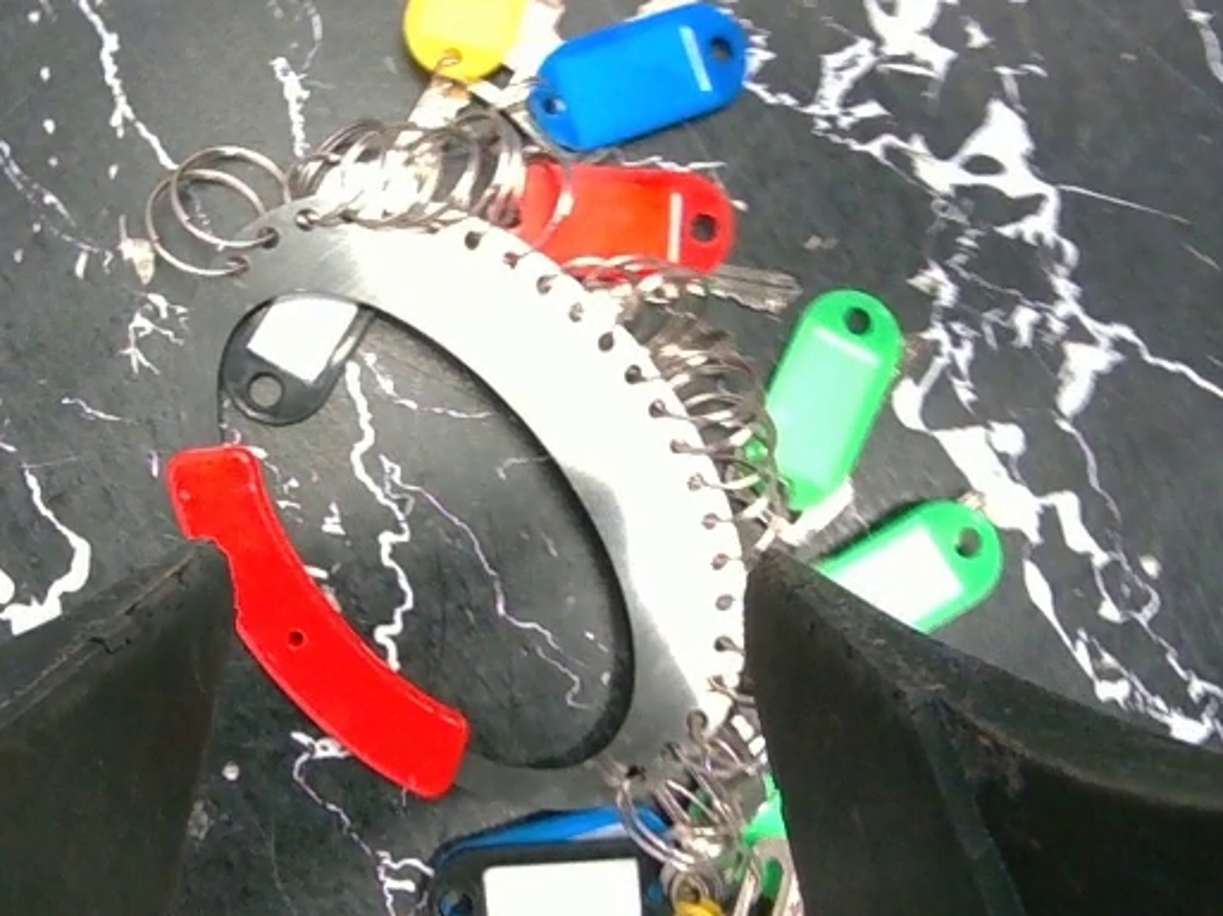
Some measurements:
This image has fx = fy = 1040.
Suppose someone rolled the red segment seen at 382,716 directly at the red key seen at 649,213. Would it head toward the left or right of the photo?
right

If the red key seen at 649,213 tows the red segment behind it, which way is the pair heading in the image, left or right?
right

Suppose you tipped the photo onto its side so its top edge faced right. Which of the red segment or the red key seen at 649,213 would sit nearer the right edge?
the red key

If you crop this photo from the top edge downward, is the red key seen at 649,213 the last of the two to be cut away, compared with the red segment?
no

